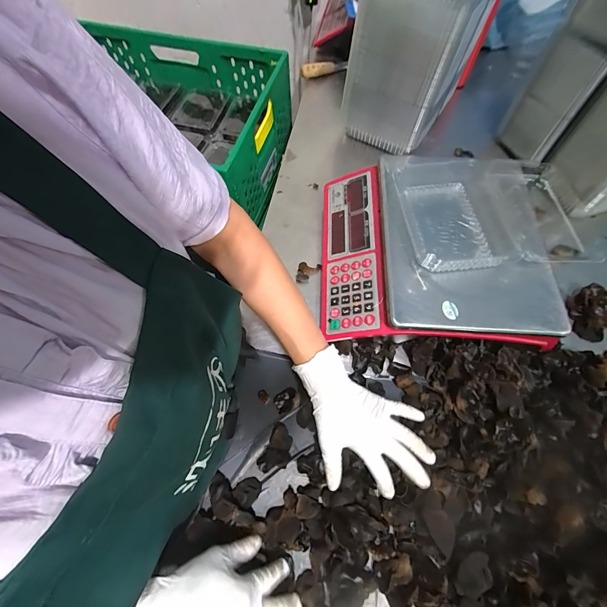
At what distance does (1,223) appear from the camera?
0.141m

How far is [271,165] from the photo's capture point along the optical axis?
79.4 cm

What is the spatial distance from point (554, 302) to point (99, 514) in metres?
0.505

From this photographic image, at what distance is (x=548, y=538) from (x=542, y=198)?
0.534m

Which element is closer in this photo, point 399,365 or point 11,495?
point 11,495

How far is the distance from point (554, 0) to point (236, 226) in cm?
101.2

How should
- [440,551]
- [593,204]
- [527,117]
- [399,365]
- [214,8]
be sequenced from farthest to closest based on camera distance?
[214,8], [527,117], [593,204], [399,365], [440,551]

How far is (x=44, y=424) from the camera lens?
0.162 metres

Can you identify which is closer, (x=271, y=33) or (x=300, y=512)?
(x=300, y=512)

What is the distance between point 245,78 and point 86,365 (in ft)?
2.809

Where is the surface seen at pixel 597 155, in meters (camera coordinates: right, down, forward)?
(0.527, -0.265, 0.564)

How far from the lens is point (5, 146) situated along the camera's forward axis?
5.77 inches

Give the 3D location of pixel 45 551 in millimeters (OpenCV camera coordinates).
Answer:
(-137, 132, 167)

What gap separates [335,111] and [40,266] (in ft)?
2.515

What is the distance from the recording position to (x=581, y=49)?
0.503 meters

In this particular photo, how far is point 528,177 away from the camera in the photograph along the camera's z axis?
489mm

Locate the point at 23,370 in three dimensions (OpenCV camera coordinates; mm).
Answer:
(-139, 33, 156)

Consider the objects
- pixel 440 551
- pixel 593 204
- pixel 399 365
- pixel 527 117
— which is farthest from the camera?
pixel 527 117

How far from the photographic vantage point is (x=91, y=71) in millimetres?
178

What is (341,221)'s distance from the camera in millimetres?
527

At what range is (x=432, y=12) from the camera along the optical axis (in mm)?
470

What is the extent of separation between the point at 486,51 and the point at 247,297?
1022 mm
